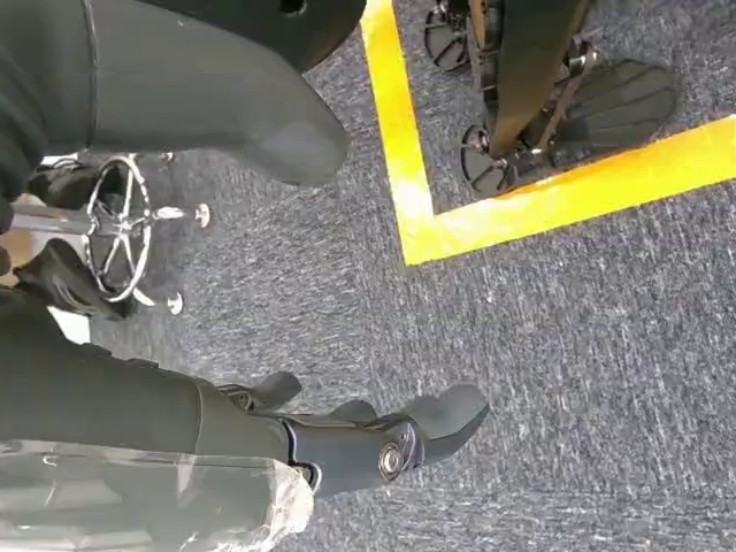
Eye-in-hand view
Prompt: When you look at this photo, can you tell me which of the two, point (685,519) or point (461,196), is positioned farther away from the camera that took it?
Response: point (461,196)

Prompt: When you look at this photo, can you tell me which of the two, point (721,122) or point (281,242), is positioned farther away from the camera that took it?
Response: point (281,242)

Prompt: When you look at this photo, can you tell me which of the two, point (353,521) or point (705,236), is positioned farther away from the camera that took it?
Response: point (353,521)

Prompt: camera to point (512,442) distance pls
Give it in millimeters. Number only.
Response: 623

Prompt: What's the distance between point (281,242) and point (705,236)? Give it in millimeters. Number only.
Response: 607

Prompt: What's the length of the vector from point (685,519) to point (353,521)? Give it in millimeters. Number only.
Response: 449

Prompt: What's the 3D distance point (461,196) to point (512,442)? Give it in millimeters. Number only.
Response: 322

